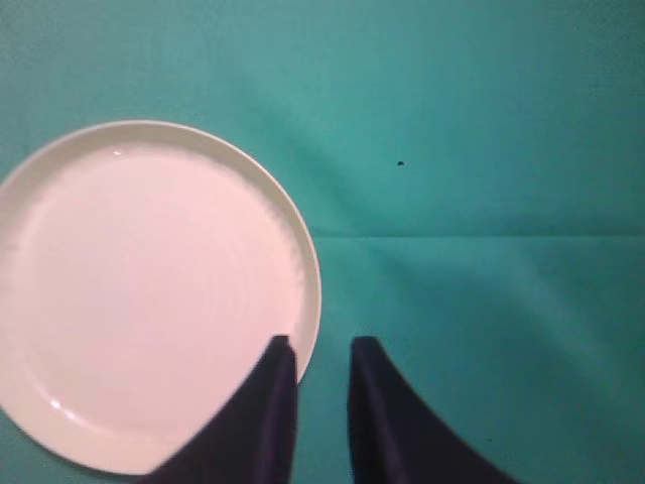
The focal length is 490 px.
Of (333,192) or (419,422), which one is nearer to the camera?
(419,422)

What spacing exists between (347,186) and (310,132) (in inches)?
1.68

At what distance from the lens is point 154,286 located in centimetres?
31.4

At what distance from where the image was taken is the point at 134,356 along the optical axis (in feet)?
1.019

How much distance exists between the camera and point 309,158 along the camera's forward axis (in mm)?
326

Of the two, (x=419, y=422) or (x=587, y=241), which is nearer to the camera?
(x=419, y=422)

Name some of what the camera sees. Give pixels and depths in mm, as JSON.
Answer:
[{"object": "plate", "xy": [150, 291], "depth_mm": 314}]

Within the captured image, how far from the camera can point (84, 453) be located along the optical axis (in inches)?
11.34

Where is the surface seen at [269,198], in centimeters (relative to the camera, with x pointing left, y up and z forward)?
(3.5, 1.6, 31.5)

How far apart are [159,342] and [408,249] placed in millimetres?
170

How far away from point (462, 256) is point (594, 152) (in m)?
0.113

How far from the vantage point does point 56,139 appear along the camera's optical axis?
31.2 centimetres

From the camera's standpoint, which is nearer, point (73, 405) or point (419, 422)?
point (419, 422)

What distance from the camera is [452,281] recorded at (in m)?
0.326

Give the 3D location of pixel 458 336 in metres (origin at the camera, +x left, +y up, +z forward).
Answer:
(-0.087, -0.073, 0.324)

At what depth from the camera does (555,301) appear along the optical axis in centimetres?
32.7

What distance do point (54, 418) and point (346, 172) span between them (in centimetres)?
22.9

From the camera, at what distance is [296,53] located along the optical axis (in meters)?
0.327
